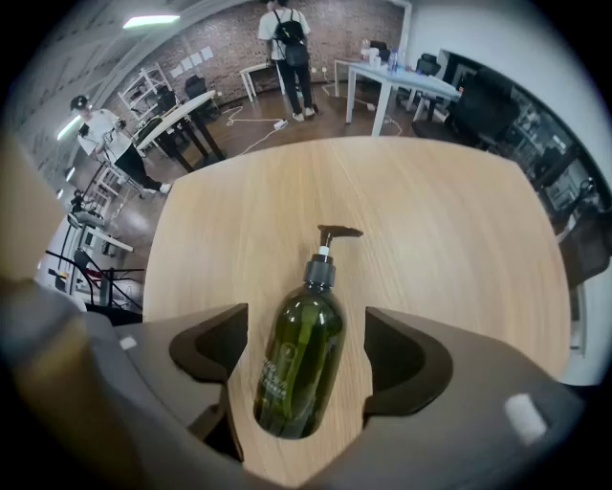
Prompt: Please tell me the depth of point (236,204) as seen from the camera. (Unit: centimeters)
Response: 18.9

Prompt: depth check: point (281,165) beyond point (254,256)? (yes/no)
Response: yes

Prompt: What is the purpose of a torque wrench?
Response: A torque wrench is used to tighten a fastener to a specified torque.

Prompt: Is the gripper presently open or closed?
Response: Open

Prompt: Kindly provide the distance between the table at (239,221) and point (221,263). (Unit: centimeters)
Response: 5.8

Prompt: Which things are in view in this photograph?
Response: A green pump bottle, gripper jaws, several tables, office chairs, two people, a backpack, a brick wall and ceiling lights are in view.

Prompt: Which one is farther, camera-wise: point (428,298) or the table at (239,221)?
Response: table at (239,221)

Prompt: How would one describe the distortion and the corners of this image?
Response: Fisheye distortion with dark corners

